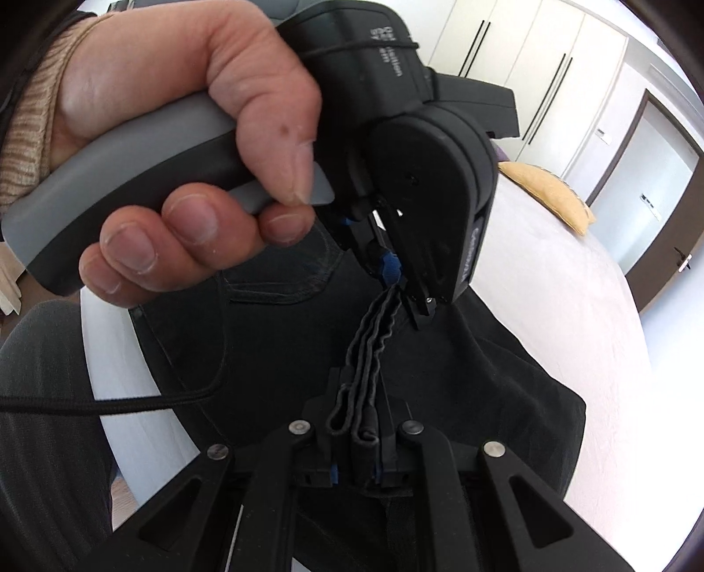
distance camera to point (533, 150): 61.8 inches
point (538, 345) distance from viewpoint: 11.5 inches
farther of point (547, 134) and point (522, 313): point (547, 134)
